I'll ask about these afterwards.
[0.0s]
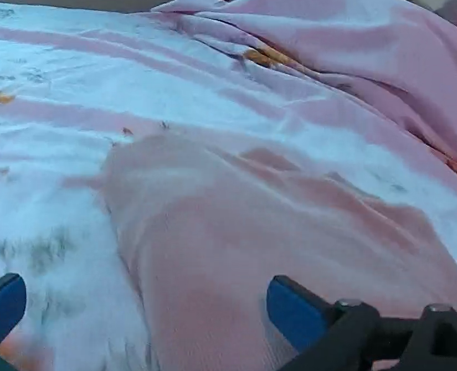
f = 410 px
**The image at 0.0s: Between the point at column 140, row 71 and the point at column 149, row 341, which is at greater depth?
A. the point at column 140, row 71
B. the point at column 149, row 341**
A

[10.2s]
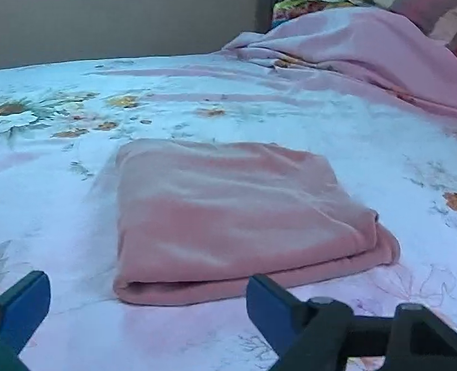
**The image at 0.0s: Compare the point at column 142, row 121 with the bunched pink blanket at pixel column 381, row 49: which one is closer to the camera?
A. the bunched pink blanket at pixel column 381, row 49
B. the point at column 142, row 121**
B

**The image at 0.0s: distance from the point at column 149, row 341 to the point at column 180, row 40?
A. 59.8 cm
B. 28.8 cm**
A

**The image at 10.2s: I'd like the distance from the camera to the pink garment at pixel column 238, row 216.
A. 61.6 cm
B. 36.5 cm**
B

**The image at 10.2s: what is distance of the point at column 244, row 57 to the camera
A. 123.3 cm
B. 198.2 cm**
A

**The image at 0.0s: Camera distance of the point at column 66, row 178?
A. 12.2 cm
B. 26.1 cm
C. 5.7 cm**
B

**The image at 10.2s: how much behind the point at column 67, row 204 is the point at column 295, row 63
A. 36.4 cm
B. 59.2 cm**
B

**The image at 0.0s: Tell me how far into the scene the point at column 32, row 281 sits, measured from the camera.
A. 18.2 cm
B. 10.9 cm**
A

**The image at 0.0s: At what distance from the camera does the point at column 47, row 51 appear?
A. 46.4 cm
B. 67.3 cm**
A

